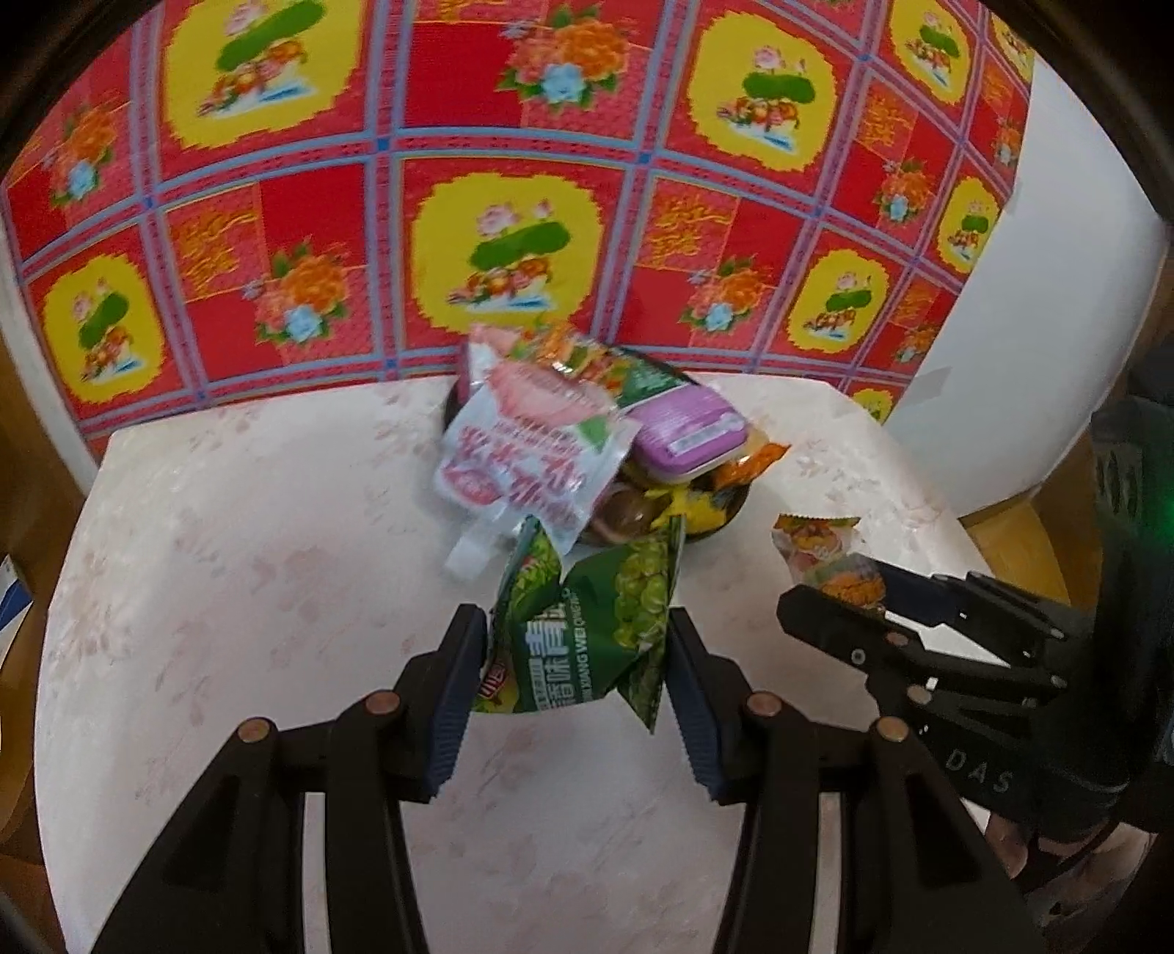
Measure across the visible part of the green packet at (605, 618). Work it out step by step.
Actual size: about 4.3 cm
Opposite edges: (496, 603), (665, 627)
Apparent size = sqrt((665 - 496)^2 + (627 - 603)^2) = 171 px
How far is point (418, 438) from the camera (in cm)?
24.2
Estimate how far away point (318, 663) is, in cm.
15.3
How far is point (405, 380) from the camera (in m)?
0.28
